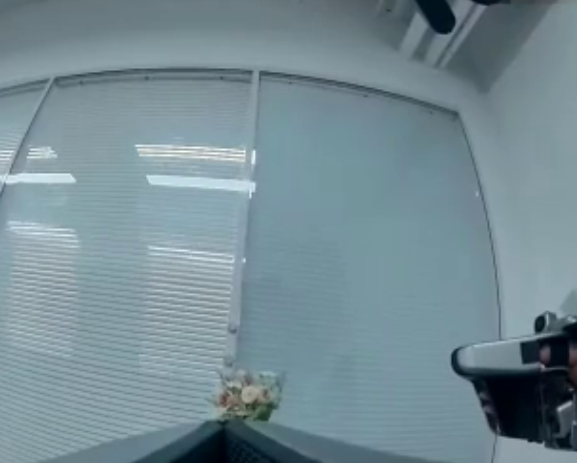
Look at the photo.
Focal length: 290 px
What's the range from the camera to the surface at (465, 460)? No need to be exact.
Answer:
Approximately 0.85 m
How far does the surface at (412, 441) lie from the point of view of this shot? No need to be exact.
Answer:
Approximately 0.85 m
I'm trying to figure out if the surface at (395, 393) or the surface at (44, 56) is closer to the camera. Which?
Answer:
The surface at (395, 393)
